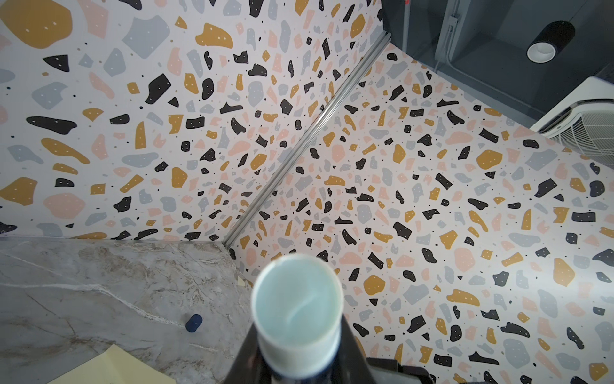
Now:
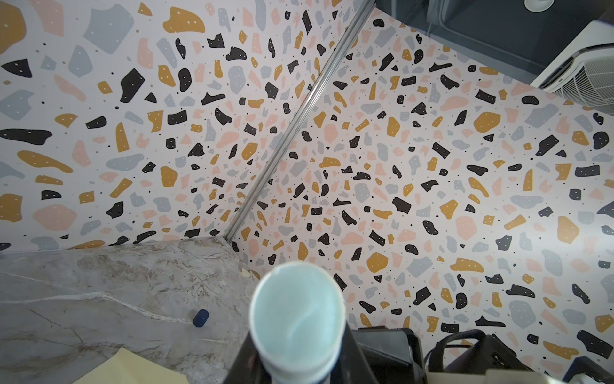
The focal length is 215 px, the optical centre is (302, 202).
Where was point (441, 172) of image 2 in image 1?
[443, 202]
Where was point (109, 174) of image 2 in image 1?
[123, 169]
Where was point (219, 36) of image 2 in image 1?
[244, 52]
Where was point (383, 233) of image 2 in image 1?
[382, 256]
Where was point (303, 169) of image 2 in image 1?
[307, 185]
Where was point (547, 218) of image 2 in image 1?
[544, 259]
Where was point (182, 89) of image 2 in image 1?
[204, 97]
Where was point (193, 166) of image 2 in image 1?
[203, 170]
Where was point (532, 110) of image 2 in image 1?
[532, 153]
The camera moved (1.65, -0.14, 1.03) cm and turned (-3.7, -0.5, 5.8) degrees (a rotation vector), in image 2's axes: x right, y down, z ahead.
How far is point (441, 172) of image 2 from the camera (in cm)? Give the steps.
Same point in image 1: (443, 202)
Lens distortion: small
Without the rotation = (443, 202) rotated by (3.7, 0.5, -5.8) degrees = (445, 174)
Disparity in x = 445 - 441 = 4 px, too small to triangulate
Depth ≈ 64.5 cm
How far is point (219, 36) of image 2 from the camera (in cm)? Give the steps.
Same point in image 1: (244, 52)
Lens distortion: small, but non-square pixels can throw off triangulation
Depth ≈ 44.8 cm
